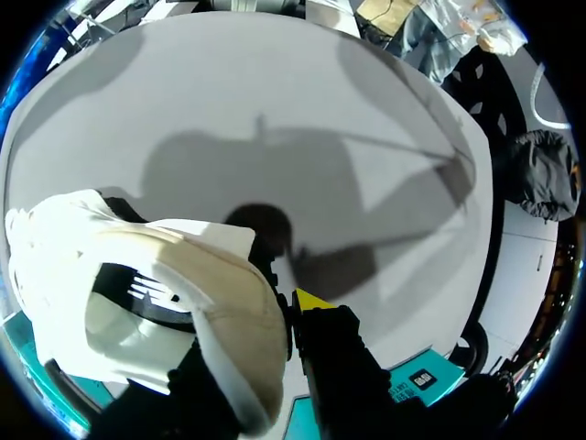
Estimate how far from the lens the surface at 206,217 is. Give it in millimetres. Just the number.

176

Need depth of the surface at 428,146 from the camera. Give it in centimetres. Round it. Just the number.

24

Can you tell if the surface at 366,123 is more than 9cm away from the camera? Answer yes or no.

yes

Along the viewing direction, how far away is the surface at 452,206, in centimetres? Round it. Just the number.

27

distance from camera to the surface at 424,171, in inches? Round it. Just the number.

9

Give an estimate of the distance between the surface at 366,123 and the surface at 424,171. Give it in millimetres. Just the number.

125

